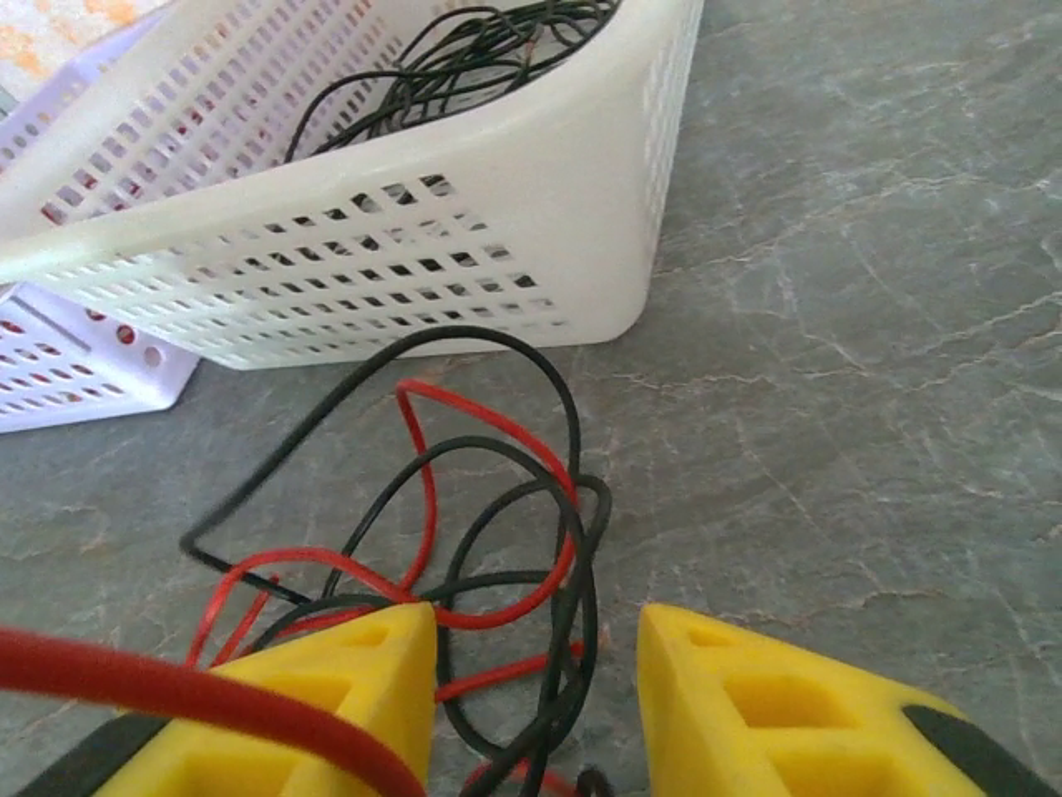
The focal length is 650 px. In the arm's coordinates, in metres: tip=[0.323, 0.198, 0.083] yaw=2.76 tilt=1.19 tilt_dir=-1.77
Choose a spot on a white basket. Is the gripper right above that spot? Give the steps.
White basket: at (415, 216)
Spot straight below the gripper: (667, 738)
Offset right in the picture ≈ -0.024 m
Offset up in the picture ≈ 0.094 m
Picture right, in the arm's axes = (cos(yaw), sin(yaw)) = (cos(2.76), sin(2.76)) = (-0.928, 0.372)
Picture up, in the arm's axes = (-sin(yaw), cos(yaw)) = (-0.372, -0.928)
Move = offset right × picture right + offset up × picture up = -0.024 × (-0.928, 0.372) + 0.094 × (-0.372, -0.928) = (-0.013, -0.096) m
Goal = tip + move = (0.323, 0.198) + (-0.013, -0.096) = (0.310, 0.102) m
Distance to move = √((-0.013)² + (-0.096)²) = 0.097 m
Lined up (within 0.02 m)? 0.097 ≥ 0.02, so no
